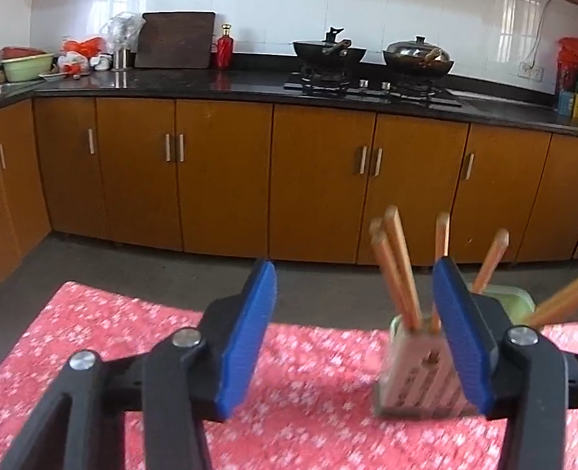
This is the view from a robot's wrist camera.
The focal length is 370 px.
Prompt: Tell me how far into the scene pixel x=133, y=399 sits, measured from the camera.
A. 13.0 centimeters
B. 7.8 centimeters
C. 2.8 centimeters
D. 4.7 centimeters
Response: B

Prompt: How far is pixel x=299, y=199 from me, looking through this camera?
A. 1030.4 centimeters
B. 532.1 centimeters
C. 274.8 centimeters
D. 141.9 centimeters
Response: D

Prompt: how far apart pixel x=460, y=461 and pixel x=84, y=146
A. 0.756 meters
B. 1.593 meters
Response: B

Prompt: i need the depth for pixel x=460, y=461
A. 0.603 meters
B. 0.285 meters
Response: B

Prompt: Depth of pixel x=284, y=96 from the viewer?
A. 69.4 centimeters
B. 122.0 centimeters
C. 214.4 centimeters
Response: B

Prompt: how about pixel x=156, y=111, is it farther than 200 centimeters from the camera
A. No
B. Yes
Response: A

